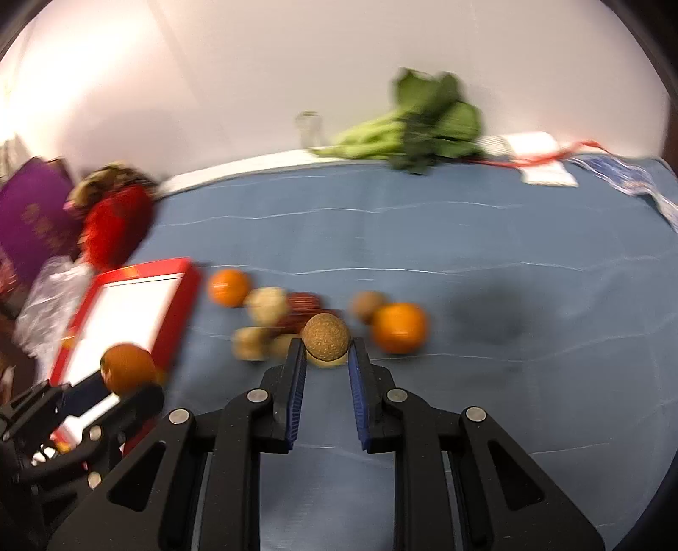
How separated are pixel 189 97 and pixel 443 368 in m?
0.487

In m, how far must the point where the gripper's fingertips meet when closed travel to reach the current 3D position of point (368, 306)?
0.061

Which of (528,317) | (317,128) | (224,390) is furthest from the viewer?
(317,128)

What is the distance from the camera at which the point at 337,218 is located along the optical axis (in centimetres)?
25.6

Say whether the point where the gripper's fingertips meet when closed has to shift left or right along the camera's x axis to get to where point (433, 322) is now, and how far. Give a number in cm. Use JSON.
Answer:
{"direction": "right", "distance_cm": 7.4}

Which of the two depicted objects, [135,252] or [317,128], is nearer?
[317,128]

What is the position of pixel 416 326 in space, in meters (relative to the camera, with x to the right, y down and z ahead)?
(0.058, 0.031, 0.156)

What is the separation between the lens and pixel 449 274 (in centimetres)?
18.4

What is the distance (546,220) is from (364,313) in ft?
0.633

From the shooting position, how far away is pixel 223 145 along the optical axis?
0.386 m

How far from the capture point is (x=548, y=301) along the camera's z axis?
140 millimetres

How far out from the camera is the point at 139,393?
10.1cm

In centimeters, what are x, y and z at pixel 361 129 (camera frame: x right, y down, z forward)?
(4.6, -19.0, 29.2)

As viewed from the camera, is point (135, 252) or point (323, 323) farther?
point (135, 252)

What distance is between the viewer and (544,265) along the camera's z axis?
0.507ft

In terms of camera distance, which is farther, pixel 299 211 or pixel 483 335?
pixel 299 211

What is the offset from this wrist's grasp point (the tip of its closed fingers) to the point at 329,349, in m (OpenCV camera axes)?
(0.000, -0.006, -0.019)

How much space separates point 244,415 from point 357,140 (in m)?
0.317

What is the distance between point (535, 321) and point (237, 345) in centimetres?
23.7

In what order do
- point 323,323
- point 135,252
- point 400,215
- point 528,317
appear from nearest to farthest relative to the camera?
point 323,323
point 528,317
point 400,215
point 135,252

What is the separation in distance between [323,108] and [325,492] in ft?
1.324

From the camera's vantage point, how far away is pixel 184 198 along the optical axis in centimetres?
39.9

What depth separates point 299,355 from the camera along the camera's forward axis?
10.3 centimetres

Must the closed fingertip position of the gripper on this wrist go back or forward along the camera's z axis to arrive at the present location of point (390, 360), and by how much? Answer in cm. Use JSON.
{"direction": "forward", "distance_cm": 3.5}

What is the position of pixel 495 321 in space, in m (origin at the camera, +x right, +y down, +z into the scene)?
(0.118, 0.030, 0.151)

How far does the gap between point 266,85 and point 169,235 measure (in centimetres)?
26.6

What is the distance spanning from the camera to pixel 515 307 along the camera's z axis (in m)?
0.150
